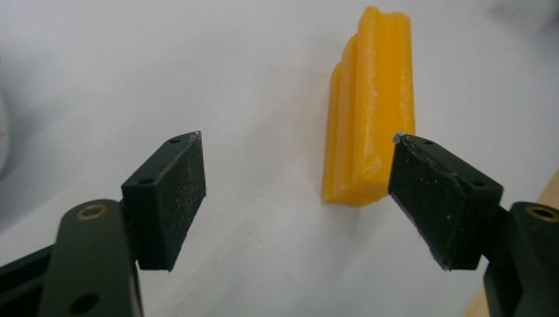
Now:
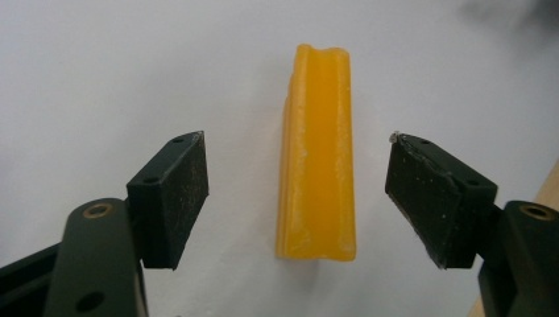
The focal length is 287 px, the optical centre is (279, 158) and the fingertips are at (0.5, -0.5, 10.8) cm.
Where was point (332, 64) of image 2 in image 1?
[396, 25]
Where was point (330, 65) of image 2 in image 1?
[394, 26]
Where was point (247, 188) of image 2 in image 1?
[296, 141]
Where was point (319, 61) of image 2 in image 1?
[385, 23]
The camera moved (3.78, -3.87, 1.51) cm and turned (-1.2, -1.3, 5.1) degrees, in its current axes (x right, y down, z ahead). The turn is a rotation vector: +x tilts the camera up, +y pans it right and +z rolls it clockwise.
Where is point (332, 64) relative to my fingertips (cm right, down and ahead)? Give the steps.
Same point in image 1: (396, 25)
Lens distortion: small
Corrected for the turn = (396, 25) rotated by (1.2, 1.3, -5.1) degrees = (392, 6)
Disparity in x = 392 − 332 = 60 px
Pixels from centre = 392 − 279 = 113 px
Depth = (focal length × move right − pixels from centre × move ahead) ÷ disparity = (287 × 3.78 − 113 × 1.51) ÷ 60 = (1084.86 − 170.63) ÷ 60 = 914.23 ÷ 60 = 15.2 cm
Right of the camera = (x − centre x) × depth ÷ focal length = (332 − 279) × 15.2 ÷ 287 = 2.8 cm
Down from the camera = (y − centre y) × depth ÷ focal length = (64 − 158) × 15.2 ÷ 287 = -5.0 cm
Offset = (right, down, depth) − fingertips = (2.8, -5.0, 15.2) − (0.5, -0.5, 10.8) = (2.3, -4.5, 4.4) cm
Between the fingers? no
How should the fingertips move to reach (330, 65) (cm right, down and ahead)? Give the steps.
Same point in image 1: (394, 26)
Lens distortion: small
Corrected for the turn = (394, 26) rotated by (1.2, 1.3, -5.1) degrees = (390, 7)
Disparity in x = 390 − 330 = 60 px
Pixels from centre = 390 − 279 = 111 px
Depth = (focal length × move right − pixels from centre × move ahead) ÷ disparity = (287 × 3.78 − 111 × 1.51) ÷ 60 = (1084.86 − 167.61) ÷ 60 = 917.25 ÷ 60 = 15.3 cm
Right of the camera = (x − centre x) × depth ÷ focal length = (330 − 279) × 15.3 ÷ 287 = 2.7 cm
Down from the camera = (y − centre y) × depth ÷ focal length = (65 − 158) × 15.3 ÷ 287 = -5.0 cm
Offset = (right, down, depth) − fingertips = (2.7, -5.0, 15.3) − (0.5, -0.5, 10.8) = (2.2, -4.5, 4.5) cm
Between the fingers? no
